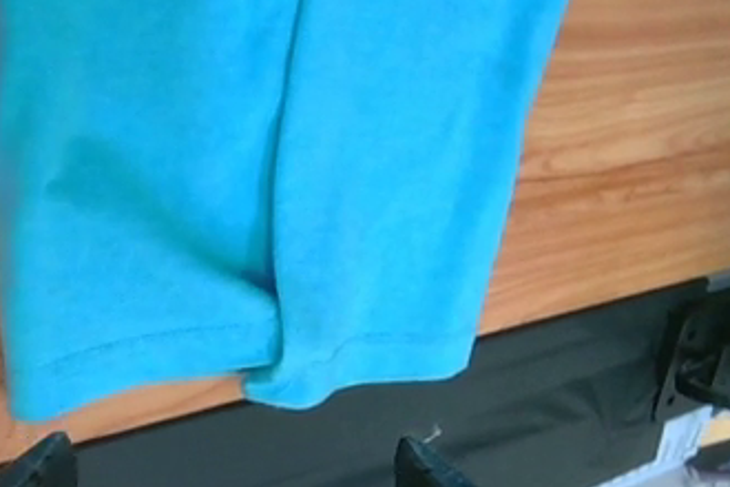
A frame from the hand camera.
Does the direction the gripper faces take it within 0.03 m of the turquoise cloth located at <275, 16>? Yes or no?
yes
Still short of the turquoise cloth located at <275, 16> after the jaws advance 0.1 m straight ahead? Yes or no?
yes
